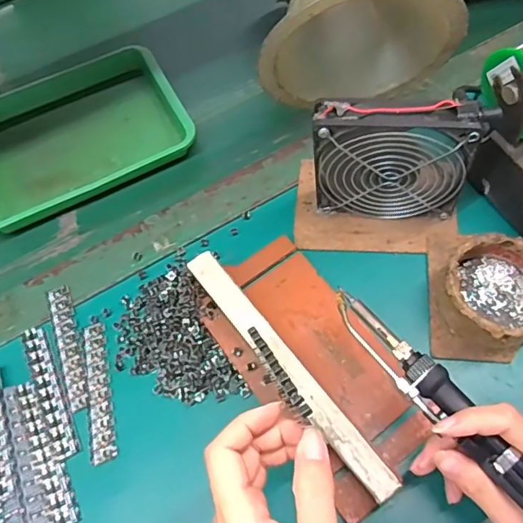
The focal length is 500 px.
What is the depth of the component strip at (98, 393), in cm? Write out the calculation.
Endpoints: (96, 320), (105, 463)
Real size ~ 11.1 cm
Apparent size = sqrt((105 - 96)**2 + (463 - 320)**2) = 143 px
Depth = focal length * real size / apparent size = 500 * 11.1 / 143 = 38.8 cm
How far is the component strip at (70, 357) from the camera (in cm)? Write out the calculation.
Endpoints: (57, 288), (83, 410)
Real size ~ 10.0 cm
Apparent size = sqrt((83 - 57)**2 + (410 - 288)**2) = 125 px
Depth = focal length * real size / apparent size = 500 * 10.0 / 125 = 40.0 cm
